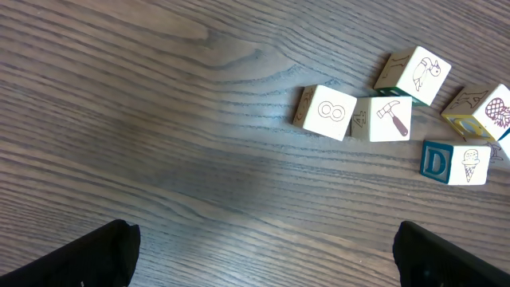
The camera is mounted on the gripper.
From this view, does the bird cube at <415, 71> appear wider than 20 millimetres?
Yep.

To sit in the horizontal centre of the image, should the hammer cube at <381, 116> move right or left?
Left.

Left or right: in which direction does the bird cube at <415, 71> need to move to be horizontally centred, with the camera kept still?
Left.

